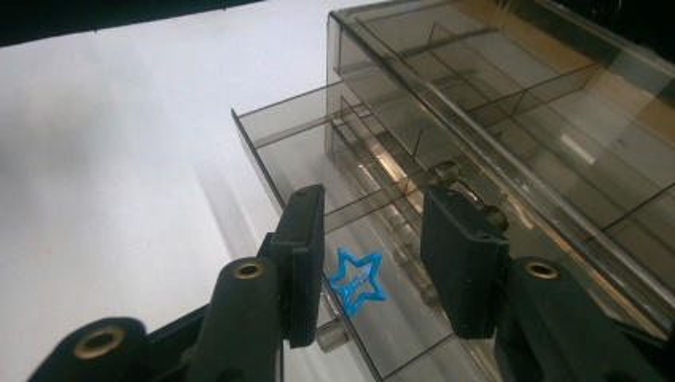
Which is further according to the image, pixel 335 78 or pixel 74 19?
pixel 74 19

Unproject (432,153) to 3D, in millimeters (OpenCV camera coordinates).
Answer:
(41, -16, 149)

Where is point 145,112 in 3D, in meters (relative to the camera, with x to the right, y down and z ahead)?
(-0.157, -0.064, 0.282)

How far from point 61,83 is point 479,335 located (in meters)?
0.37

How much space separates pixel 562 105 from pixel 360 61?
0.12 m

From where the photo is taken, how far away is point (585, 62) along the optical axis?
0.629 feet

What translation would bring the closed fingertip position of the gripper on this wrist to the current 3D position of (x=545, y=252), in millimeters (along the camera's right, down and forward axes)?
(61, 14, 3)

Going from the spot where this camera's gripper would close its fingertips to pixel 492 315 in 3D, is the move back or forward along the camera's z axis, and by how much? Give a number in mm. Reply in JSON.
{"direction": "back", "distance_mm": 41}

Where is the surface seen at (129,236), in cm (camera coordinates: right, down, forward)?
(-12.8, 2.8, 21.3)

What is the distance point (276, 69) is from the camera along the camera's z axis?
33.1 cm

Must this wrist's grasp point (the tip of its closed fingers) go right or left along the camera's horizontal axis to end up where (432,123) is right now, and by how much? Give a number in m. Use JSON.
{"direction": "right", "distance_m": 0.030}

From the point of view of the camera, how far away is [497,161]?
0.402 ft

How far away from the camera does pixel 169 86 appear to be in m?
0.30

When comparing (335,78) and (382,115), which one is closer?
(382,115)

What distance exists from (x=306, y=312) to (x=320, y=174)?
0.19 m

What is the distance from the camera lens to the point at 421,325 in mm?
189

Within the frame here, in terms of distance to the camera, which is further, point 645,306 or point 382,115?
point 382,115

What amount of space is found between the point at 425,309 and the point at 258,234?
0.11 meters

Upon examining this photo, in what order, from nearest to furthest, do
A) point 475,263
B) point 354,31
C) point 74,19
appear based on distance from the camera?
point 475,263
point 354,31
point 74,19

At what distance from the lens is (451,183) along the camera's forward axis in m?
0.14

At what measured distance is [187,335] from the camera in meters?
0.06

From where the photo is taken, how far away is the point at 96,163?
246 mm

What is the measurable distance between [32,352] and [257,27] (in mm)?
336

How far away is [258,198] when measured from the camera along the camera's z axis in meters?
0.24

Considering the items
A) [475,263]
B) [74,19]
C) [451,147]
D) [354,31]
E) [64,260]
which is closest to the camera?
[475,263]

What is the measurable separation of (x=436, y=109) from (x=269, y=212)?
0.437ft

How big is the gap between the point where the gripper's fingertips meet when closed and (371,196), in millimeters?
102
